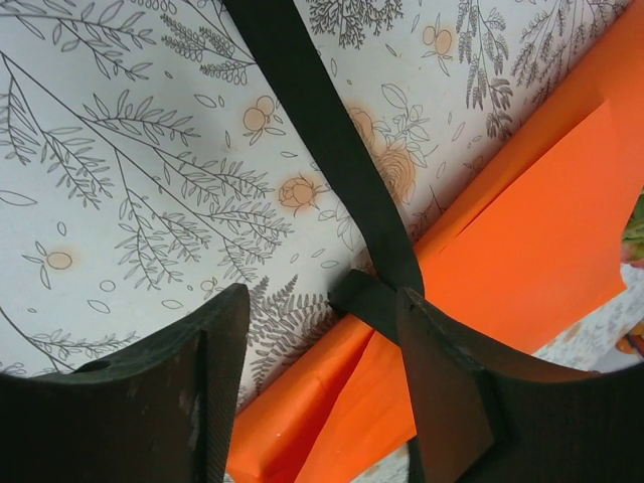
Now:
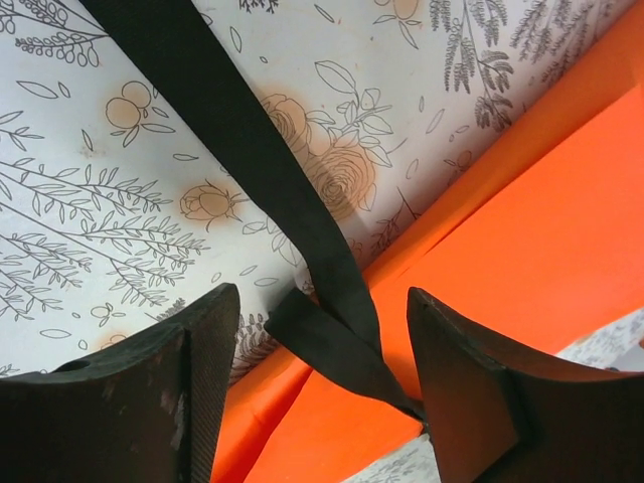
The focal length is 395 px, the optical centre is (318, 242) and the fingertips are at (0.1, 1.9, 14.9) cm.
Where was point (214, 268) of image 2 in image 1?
[294, 249]
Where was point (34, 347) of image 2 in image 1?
[155, 316]
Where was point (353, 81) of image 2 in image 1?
[405, 99]
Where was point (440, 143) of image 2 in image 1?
[461, 149]
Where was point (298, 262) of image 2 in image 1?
[354, 248]
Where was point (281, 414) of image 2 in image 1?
[343, 381]
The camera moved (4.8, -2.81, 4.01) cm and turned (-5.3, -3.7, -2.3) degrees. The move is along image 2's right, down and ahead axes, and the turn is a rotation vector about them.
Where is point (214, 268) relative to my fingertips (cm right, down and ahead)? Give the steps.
Same point in image 1: (294, 249)
Lens distortion: small
Without the rotation = (294, 249) rotated by (5.3, 3.7, 2.3) degrees = (320, 212)
Disparity in x = 320 − 214 = 106 px
Pixels from centre = 320 − 318 = 2 px
Depth = (focal length × move right − pixels from centre × move ahead) ÷ disparity = (395 × 4.8 − 2 × 4.01) ÷ 106 = (1896 − 8.02) ÷ 106 = 1887.98 ÷ 106 = 17.8 cm
Right of the camera = (x − centre x) × depth ÷ focal length = (214 − 318) × 17.8 ÷ 395 = -4.7 cm
Down from the camera = (y − centre y) × depth ÷ focal length = (268 − 242) × 17.8 ÷ 395 = 1.2 cm
Offset = (right, down, depth) − fingertips = (-4.7, 1.2, 17.8) − (0.1, 1.9, 14.9) = (-4.8, -0.7, 2.9) cm
Would the fingertips close on that exact spot? no
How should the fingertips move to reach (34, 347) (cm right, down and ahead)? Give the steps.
Same point in image 1: (155, 316)
Lens distortion: small
Without the rotation = (155, 316) rotated by (5.3, 3.7, 2.3) degrees = (184, 272)
Disparity in x = 184 − 34 = 150 px
Pixels from centre = 184 − 318 = -134 px
Depth = (focal length × move right − pixels from centre × move ahead) ÷ disparity = (395 × 4.8 − (-134) × 4.01) ÷ 150 = (1896 − (-537.34)) ÷ 150 = 2433.34 ÷ 150 = 16.2 cm
Right of the camera ≈ -11.8 cm
Down from the camera ≈ 4.4 cm
Offset = (right, down, depth) − fingertips = (-11.8, 4.4, 16.2) − (0.1, 1.9, 14.9) = (-11.9, 2.5, 1.3) cm
Would the fingertips close on that exact spot? no
